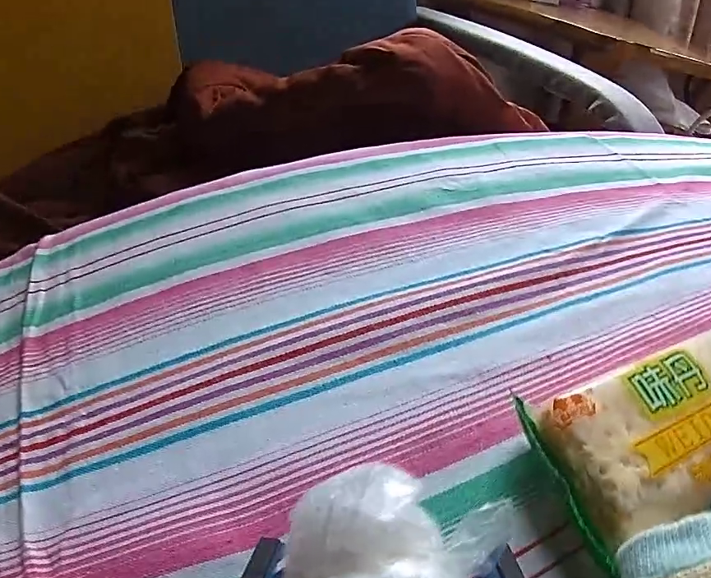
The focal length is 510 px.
**Estimate depth: the point at column 436, row 405.
A. 14.7 cm
B. 3.7 cm
C. 7.4 cm
D. 1.8 cm**
A.

**Estimate depth: the point at column 50, row 448.
A. 6.3 cm
B. 1.4 cm
C. 13.4 cm
D. 3.0 cm**
C.

**Estimate depth: the point at column 561, row 43.
A. 104.0 cm
B. 48.9 cm
C. 71.3 cm**
C.

**Estimate depth: the point at column 632, row 543.
A. 9.4 cm
B. 5.2 cm**
A.

**Estimate depth: the point at column 223, row 533.
A. 16.3 cm
B. 11.5 cm
C. 8.1 cm**
B.

**Estimate depth: the point at column 478, row 498.
A. 6.2 cm
B. 24.4 cm
C. 12.3 cm**
C.

**Please report the distance between the lens and the point at column 6, row 159.
A. 58.9 cm
B. 39.9 cm**
A.

